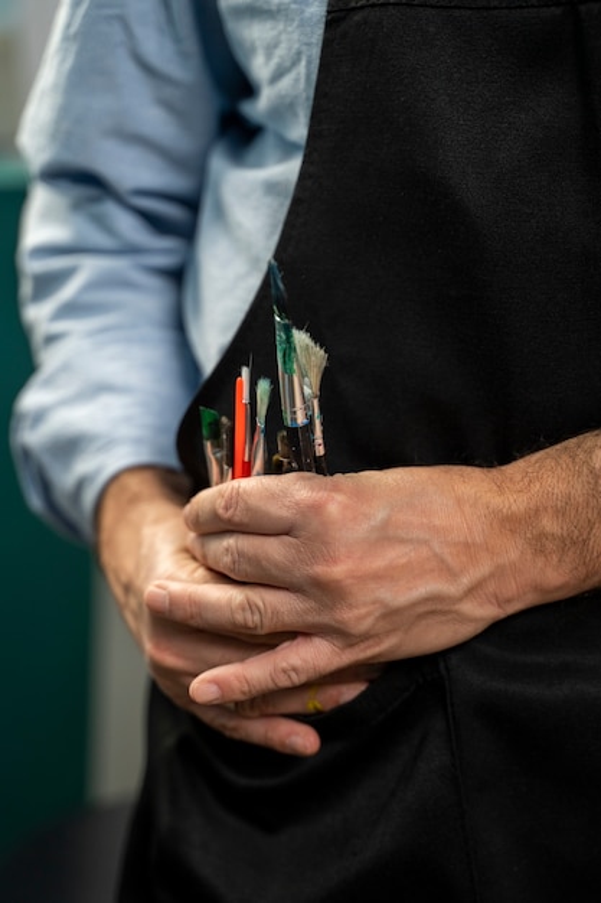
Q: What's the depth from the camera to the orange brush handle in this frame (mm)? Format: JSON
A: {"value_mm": 825}
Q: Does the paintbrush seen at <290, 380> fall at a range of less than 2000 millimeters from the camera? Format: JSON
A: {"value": true}
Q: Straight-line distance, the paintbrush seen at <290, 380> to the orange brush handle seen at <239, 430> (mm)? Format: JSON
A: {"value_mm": 47}
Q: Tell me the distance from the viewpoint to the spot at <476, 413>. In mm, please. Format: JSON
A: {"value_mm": 832}
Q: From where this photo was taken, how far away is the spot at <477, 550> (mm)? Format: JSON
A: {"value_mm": 798}
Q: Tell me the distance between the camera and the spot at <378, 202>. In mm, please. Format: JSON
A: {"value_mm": 821}
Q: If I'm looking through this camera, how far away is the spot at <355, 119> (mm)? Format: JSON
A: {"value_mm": 816}
